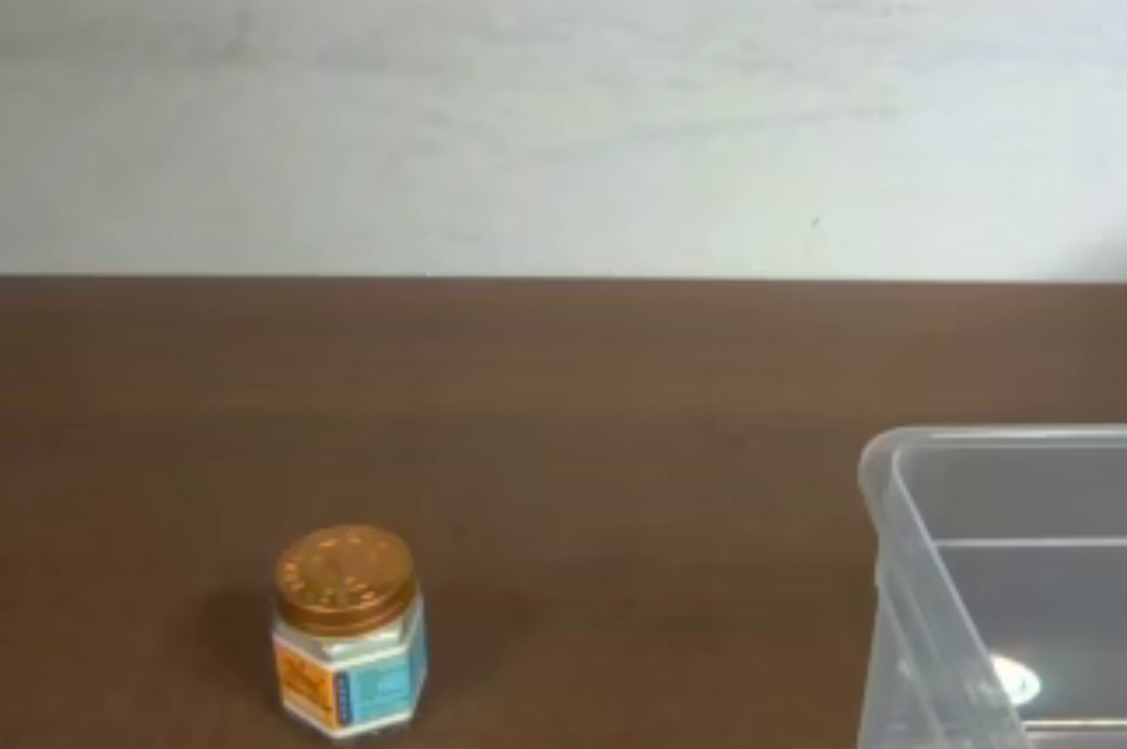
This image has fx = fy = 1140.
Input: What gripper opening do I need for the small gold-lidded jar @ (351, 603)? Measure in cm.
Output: 4.3cm
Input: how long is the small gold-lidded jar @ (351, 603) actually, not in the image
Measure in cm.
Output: 6.1cm
